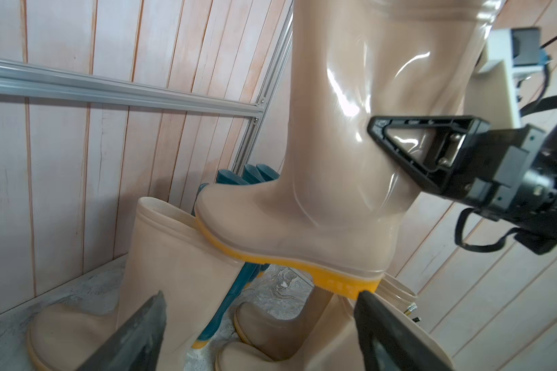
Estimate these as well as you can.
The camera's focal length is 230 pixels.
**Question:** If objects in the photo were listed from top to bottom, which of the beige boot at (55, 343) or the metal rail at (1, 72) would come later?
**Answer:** the beige boot

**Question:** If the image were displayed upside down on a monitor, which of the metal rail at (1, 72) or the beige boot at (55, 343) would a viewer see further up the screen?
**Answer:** the beige boot

